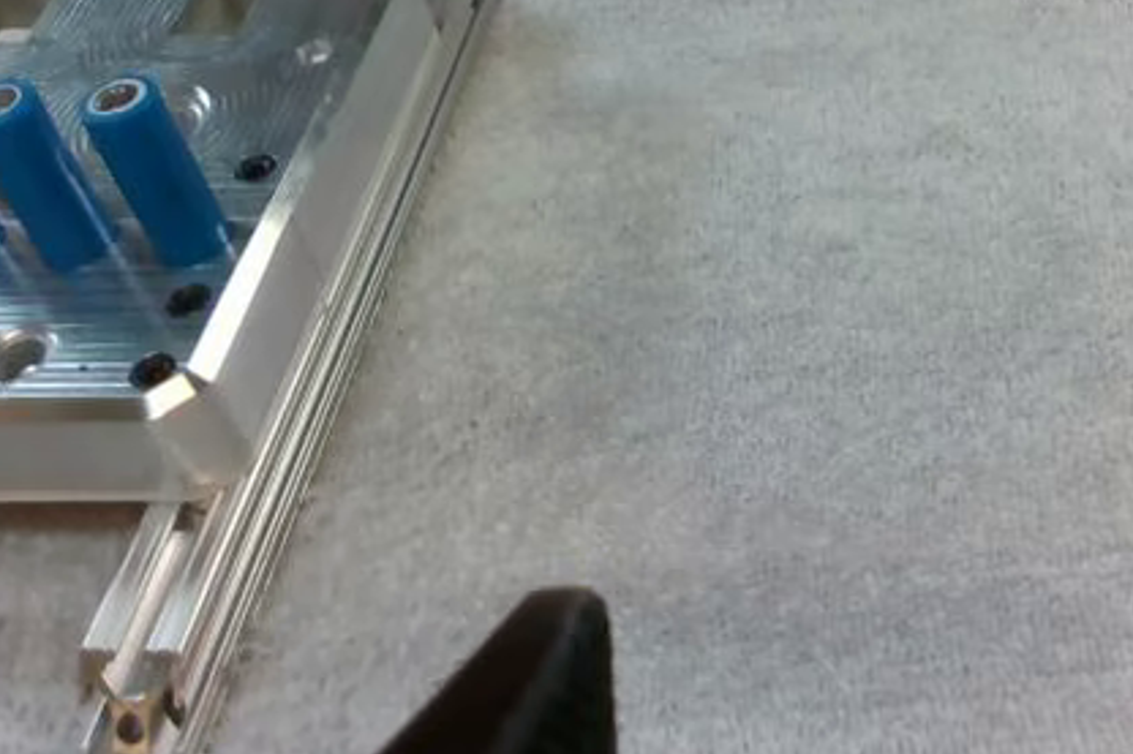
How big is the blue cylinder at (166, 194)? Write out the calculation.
True size ≈ 4.7 cm
Edges: (108, 82), (201, 261)
Apparent size = √((201 − 108)² + (261 − 82)²) = 202 px
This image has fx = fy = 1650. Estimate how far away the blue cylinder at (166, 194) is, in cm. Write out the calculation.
Depth = focal length × true size / apparent size = 1650 × 4.7 / 202 = 38.4 cm
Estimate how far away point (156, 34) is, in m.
0.472
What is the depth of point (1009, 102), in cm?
49.7
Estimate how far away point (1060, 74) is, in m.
0.503
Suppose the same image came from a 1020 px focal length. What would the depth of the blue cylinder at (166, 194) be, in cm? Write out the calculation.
Depth = focal length × true size / apparent size = 1020 × 4.7 / 202 = 23.7 cm
